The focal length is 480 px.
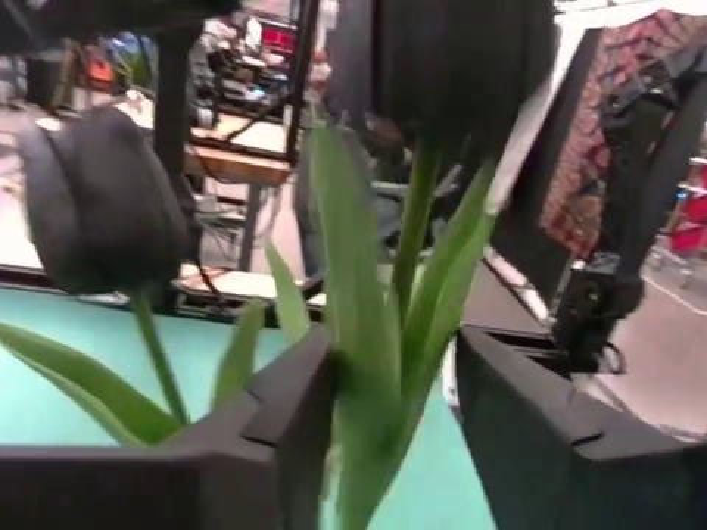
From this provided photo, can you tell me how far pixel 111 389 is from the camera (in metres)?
0.134

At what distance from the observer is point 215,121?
1.853m

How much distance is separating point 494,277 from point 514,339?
2.765 m

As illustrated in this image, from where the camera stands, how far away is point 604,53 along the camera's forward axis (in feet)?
8.829

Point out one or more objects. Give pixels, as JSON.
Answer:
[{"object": "dark tulip", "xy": [430, 61]}]

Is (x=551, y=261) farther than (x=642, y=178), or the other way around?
(x=551, y=261)

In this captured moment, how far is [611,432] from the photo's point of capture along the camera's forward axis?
0.061 metres

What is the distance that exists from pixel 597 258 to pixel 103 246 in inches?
26.66

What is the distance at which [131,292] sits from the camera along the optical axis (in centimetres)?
12.1

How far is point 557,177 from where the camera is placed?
3.010m

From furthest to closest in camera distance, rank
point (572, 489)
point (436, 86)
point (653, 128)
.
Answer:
point (653, 128), point (436, 86), point (572, 489)

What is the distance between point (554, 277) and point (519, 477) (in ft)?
10.091

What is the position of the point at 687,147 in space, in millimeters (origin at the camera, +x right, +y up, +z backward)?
(432, 152, -611)

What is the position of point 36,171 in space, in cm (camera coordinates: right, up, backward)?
(-7.1, 2.1, -10.7)

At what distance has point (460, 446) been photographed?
49.9 centimetres

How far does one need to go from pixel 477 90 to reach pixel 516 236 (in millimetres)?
3522

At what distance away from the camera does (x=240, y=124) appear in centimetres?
190.1

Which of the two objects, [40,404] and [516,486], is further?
[40,404]
